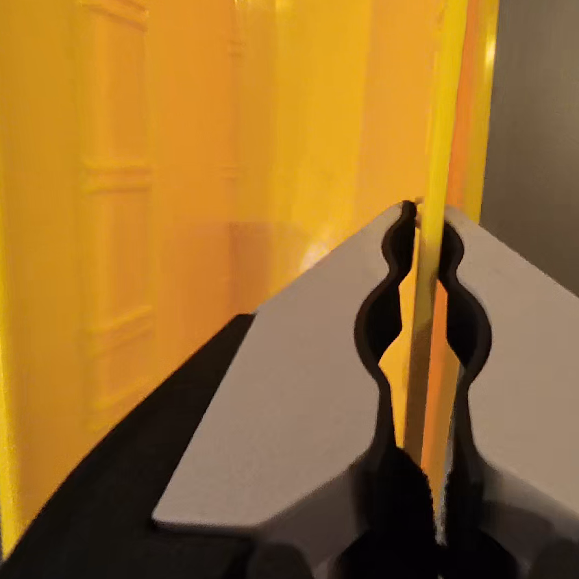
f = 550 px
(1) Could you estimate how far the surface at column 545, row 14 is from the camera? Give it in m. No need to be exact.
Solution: Seen from the camera, the surface at column 545, row 14 lies at a depth of 0.23 m.
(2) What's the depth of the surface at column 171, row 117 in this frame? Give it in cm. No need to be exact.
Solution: The surface at column 171, row 117 lies at roughly 20 cm from the camera.
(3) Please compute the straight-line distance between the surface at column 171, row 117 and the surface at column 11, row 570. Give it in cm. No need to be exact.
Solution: Between the surface at column 171, row 117 and the surface at column 11, row 570, the distance is 16 cm.
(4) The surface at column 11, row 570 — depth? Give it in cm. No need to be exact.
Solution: Seen from the camera, the surface at column 11, row 570 lies at a depth of 7 cm.
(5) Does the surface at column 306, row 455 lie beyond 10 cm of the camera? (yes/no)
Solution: no
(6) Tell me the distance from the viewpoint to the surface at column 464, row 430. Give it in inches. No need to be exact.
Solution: From the viewpoint of this photo, the surface at column 464, row 430 is 3 in away.
